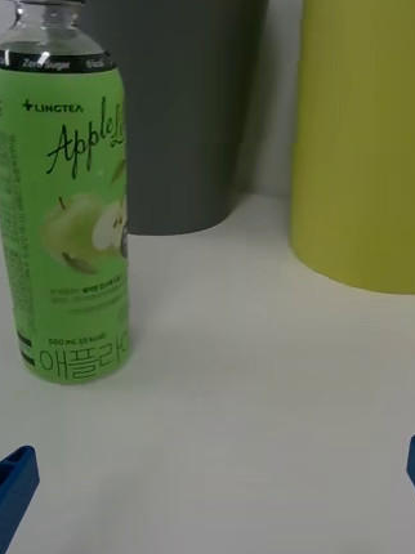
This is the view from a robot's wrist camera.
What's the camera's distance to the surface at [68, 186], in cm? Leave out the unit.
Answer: 22.7
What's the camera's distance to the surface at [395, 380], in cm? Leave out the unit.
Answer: 30.6
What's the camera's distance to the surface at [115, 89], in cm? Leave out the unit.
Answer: 22.4
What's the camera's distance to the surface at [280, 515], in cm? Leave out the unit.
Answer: 21.8
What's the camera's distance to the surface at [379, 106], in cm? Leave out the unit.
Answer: 34.0
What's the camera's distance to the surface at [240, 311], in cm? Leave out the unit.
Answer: 36.8
